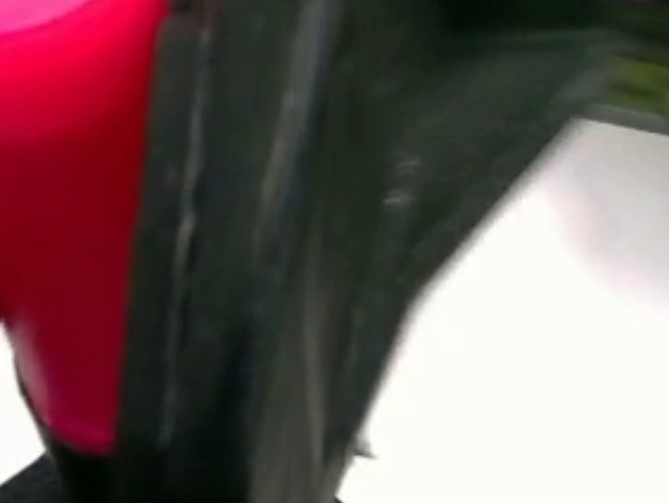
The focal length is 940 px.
In terms of distance from the camera, does pixel (651, 81) exceed pixel (544, 179)? True or false?
True.
In terms of distance from the camera, does pixel (41, 238) exceed pixel (518, 359)? True or false?
False.
In terms of distance from the camera, does pixel (508, 1) exceed pixel (603, 494)? True or false?
False.
